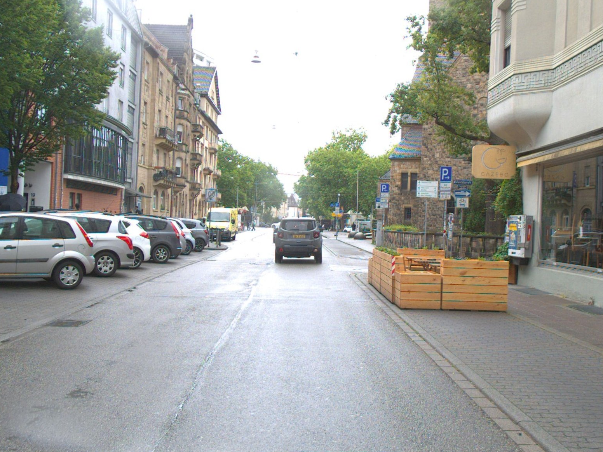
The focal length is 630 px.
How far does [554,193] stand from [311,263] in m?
10.3

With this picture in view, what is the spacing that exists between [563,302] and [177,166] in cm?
6118

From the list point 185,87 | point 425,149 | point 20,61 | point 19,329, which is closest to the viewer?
point 19,329

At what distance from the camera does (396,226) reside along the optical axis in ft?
141

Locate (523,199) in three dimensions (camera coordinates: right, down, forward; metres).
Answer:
(5.94, -0.67, 16.74)

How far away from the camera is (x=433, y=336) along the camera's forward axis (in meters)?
8.89

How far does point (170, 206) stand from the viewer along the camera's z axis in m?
69.3

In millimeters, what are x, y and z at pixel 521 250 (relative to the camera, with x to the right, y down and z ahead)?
(5519, 593, 15718)

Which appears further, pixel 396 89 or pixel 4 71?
pixel 396 89

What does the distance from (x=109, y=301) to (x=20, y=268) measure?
2.01m

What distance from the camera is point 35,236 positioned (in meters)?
12.7

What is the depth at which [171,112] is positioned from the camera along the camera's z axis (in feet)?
223

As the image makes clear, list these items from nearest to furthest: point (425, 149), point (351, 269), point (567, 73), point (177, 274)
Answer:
point (567, 73), point (177, 274), point (351, 269), point (425, 149)

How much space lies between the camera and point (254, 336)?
8.75 metres

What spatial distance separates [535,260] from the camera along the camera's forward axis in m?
15.7

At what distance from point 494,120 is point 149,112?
45.7 m

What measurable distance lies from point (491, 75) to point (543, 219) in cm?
453

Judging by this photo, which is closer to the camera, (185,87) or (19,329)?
(19,329)

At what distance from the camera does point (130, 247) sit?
16032 mm

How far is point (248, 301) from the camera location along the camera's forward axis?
40.8ft

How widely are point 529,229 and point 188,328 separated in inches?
376

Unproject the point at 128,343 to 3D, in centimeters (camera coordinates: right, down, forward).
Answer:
(-222, 144, 807)

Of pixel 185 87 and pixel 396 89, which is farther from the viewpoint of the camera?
pixel 185 87
